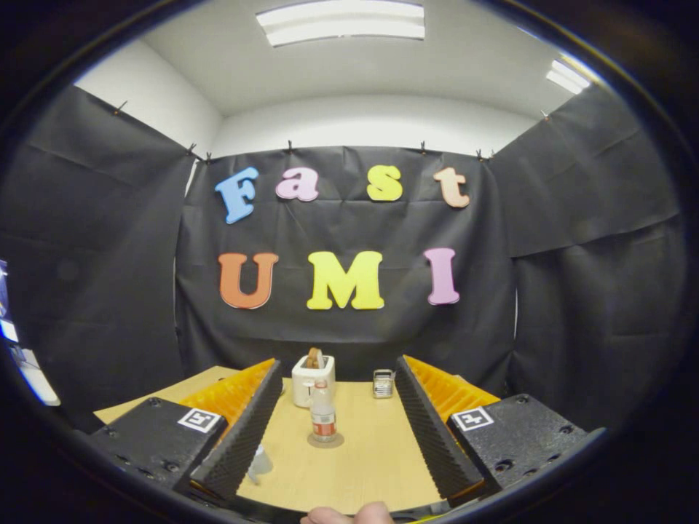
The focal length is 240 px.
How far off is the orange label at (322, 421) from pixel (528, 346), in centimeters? 99 centimeters
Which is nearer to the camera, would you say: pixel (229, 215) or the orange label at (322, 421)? the orange label at (322, 421)
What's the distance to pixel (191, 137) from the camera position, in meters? 1.53 meters
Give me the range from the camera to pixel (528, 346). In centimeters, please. 82 centimeters
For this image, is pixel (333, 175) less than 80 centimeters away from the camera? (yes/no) no
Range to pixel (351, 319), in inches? 39 inches
